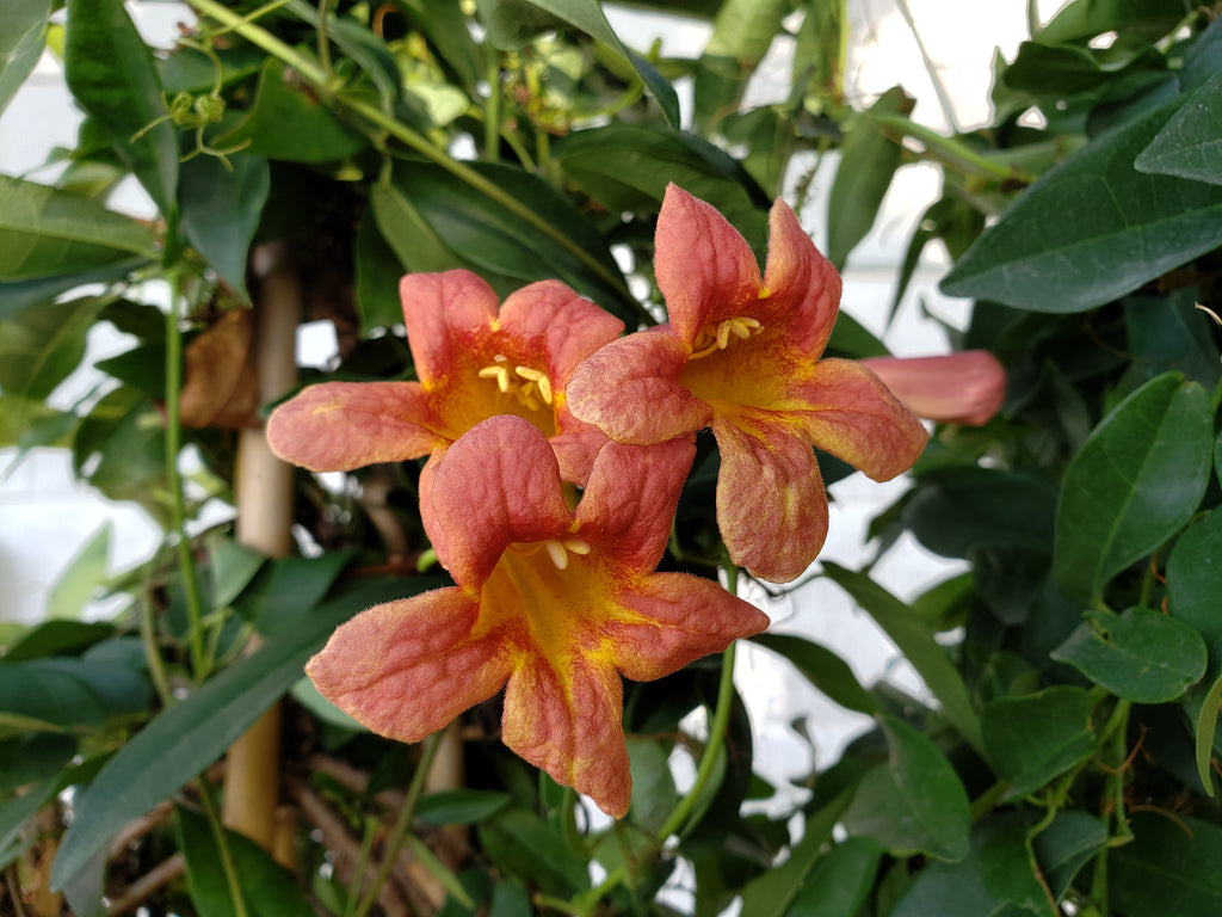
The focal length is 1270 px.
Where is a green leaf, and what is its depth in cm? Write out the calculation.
Position in the image: (205, 727)
Edge pixels: (51, 867), (421, 577)
Size in the image = sqrt((421 - 51)^2 + (867 - 577)^2) = 470 px
Real size: about 7.7 cm
Distance = focal length * real size / size in the image = 1270 * 7.7 / 470 = 20.8 cm
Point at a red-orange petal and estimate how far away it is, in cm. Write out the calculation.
Position in the image: (411, 664)
Edge pixels: (313, 681), (504, 647)
Size in the image = sqrt((504 - 313)^2 + (681 - 647)^2) = 194 px
Real size: about 2.4 cm
Distance = focal length * real size / size in the image = 1270 * 2.4 / 194 = 15.7 cm
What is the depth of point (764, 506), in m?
0.155
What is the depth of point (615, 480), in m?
0.158
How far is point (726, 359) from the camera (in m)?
0.184
